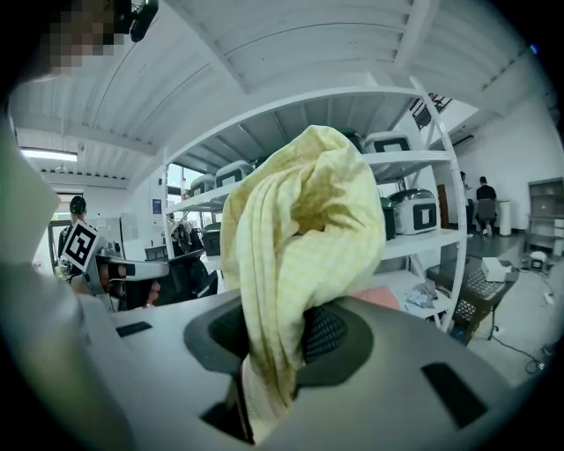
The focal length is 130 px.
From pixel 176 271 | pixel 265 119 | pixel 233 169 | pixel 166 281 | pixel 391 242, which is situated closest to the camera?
pixel 166 281

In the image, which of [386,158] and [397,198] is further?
[397,198]

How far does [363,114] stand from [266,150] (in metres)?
0.791

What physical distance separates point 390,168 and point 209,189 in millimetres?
1205

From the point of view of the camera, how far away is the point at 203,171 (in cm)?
118.9

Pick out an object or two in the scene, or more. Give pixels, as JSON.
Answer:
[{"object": "yellow cloth", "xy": [300, 230]}]

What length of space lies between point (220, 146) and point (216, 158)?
198mm

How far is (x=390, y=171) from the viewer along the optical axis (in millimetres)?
652

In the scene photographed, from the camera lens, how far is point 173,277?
342mm

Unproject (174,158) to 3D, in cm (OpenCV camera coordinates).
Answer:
(-85.3, -52.0, 79.3)

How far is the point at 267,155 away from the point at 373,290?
3.005 feet

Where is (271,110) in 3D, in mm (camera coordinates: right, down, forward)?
(-63, -614, 581)

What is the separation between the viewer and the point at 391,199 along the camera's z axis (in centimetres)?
65.9

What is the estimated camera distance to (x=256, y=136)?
842 mm

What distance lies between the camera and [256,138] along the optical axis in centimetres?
87.6

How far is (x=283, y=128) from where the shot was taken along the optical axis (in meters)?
0.787

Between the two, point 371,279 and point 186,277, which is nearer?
point 186,277

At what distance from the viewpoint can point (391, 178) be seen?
835mm
